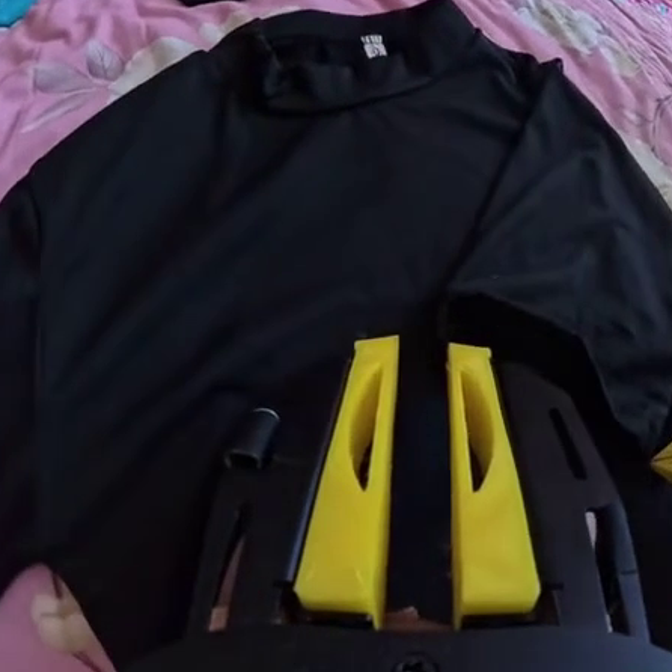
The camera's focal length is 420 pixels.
Distance of pixel (151, 97) from the lens, in mm?
221 mm
Under 400 mm from the camera, pixel (217, 161)?
yes
Guess how far pixel (607, 47) is from the lens. (Unit: mm)
334 mm
